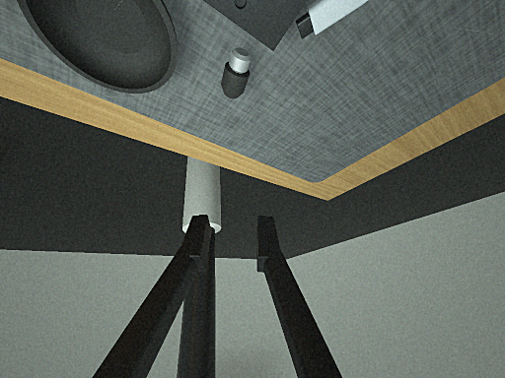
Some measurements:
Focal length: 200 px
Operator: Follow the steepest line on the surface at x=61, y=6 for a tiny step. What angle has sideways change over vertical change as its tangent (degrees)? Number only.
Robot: 62
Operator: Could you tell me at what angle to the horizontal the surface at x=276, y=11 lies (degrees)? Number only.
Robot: 0
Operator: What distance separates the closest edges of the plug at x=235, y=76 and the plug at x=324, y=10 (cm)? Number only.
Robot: 4.0
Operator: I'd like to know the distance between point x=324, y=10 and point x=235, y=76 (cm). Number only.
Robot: 7.6
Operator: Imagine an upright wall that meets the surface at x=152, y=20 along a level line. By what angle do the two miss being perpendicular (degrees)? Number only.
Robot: 26
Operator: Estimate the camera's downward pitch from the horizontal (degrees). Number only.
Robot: 30
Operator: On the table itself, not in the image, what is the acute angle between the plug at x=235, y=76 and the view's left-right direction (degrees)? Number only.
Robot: 71
